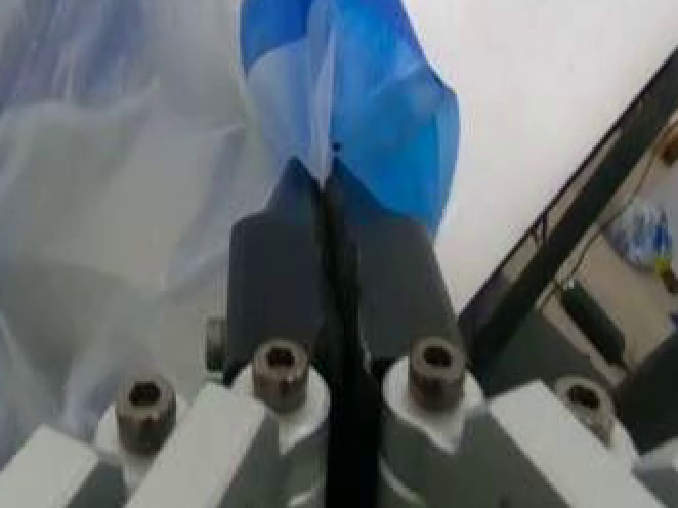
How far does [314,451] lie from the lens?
89 millimetres

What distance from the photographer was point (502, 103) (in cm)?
53.6

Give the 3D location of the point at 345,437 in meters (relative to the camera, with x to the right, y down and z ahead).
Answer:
(0.001, 0.021, 0.104)

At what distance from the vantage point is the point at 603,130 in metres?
0.637

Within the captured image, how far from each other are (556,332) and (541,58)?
102.2cm

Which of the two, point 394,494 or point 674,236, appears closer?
point 394,494

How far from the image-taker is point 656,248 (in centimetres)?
266.9

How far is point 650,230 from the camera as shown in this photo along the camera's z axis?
260.7cm

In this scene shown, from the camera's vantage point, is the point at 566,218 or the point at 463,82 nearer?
the point at 463,82

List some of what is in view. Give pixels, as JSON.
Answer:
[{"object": "garbage bag", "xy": [78, 134]}]

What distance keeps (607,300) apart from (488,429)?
237.3cm

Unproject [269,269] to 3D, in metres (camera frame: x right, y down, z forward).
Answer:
(-0.012, 0.002, 0.108)

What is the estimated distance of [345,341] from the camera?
107 millimetres

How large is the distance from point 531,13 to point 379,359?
43.2 cm

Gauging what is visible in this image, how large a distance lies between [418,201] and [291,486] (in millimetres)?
70

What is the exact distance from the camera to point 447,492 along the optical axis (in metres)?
0.088

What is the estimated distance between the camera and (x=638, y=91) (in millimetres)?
625

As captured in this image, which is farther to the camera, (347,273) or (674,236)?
(674,236)
